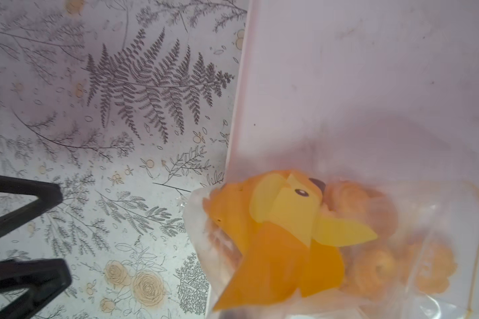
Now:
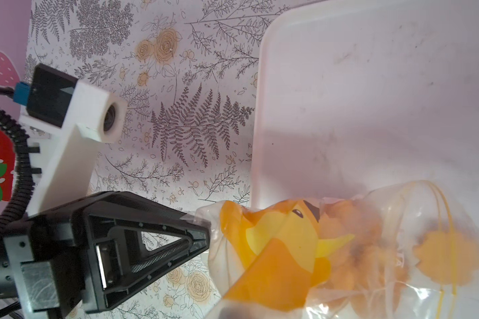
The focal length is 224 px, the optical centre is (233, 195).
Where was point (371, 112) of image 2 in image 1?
[368, 104]
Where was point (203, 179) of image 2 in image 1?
[161, 159]
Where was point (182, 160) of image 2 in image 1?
[133, 130]
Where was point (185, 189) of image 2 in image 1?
[135, 168]
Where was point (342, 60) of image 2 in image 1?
[344, 36]
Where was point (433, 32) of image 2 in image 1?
[441, 25]
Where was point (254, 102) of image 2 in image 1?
[235, 68]
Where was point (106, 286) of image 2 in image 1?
moved
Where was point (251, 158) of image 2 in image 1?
[227, 138]
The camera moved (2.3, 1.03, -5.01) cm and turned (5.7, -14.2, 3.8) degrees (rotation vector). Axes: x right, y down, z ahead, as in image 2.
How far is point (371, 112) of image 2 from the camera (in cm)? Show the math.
In image 1: (368, 104)
Lens distortion: small, but non-square pixels can throw off triangulation
Depth ≈ 21.5 cm
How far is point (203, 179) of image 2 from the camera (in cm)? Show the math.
In image 1: (161, 159)
Lens distortion: small
With the camera's turn undone = (161, 159) rotated by (-5.7, 14.2, -3.8) degrees = (218, 186)
Disparity in x = 218 - 203 = 15 px
Pixels from centre = 218 - 233 = -15 px
Depth = (focal length · move right - pixels from centre · move ahead) / disparity = (224 · 2.3 - (-15) · (-5.01)) / 15 = (515.2 - 75.15) / 15 = 440.05 / 15 = 29.3 cm
